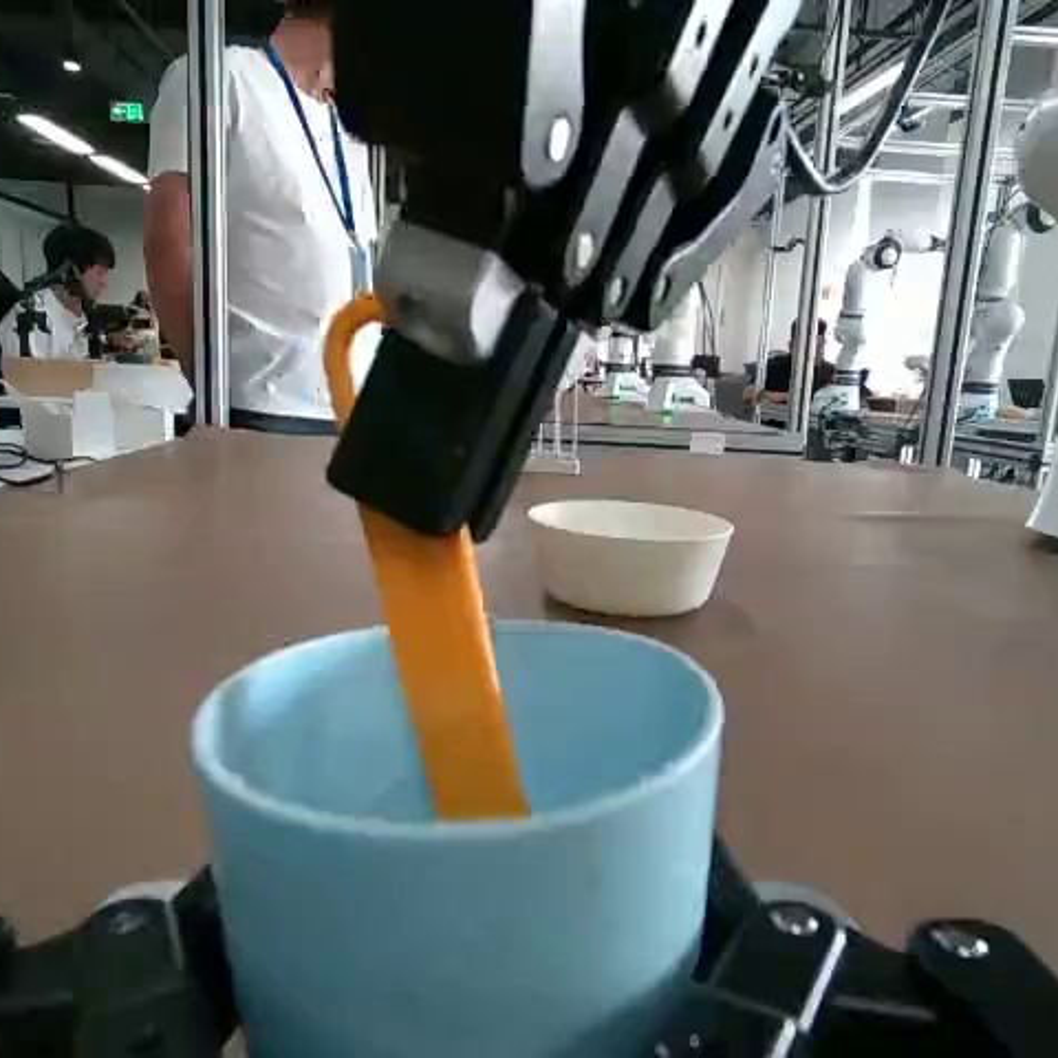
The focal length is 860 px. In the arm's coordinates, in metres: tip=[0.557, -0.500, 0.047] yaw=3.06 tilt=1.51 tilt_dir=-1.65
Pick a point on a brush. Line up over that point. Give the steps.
Brush: at (441, 660)
Spot straight below the gripper: (489, 818)
Error right in the picture: about -0.008 m
Error up in the picture: about -0.018 m (as if seen from straight overhead; perspective puts the point's pixel above the landing spot)
Picture right, in the arm's axes = (cos(yaw), sin(yaw)) = (cos(3.06), sin(3.06)) = (-0.997, 0.082)
Picture up, in the arm's axes = (-sin(yaw), cos(yaw)) = (-0.082, -0.997)
Move = error right * picture right + error up * picture up = -0.008 * (-0.997, 0.082) + (-0.018) * (-0.082, -0.997) = (0.009, 0.017) m
New position = tip + move = (0.557, -0.500) + (0.009, 0.017) = (0.566, -0.483) m
Distance to move = sqrt(0.009^2 + 0.017^2) = 0.019 m
Already lined up (within 0.02 m)? 0.019 < 0.02, so yes
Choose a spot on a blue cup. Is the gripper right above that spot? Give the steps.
Blue cup: at (466, 871)
Spot straight below the gripper: (489, 818)
Error right in the picture: about 0.001 m
Error up in the picture: about -0.067 m
Picture right, in the arm's axes = (cos(yaw), sin(yaw)) = (cos(3.06), sin(3.06)) = (-0.997, 0.082)
Picture up, in the arm's axes = (-sin(yaw), cos(yaw)) = (-0.082, -0.997)
Move = error right * picture right + error up * picture up = 0.001 * (-0.997, 0.082) + (-0.067) * (-0.082, -0.997) = (0.004, 0.067) m
New position = tip + move = (0.557, -0.500) + (0.004, 0.067) = (0.561, -0.433) m
Distance to move = sqrt(0.004^2 + 0.067^2) = 0.067 m
Lined up (within 0.02 m)? 0.067 >= 0.02, so no
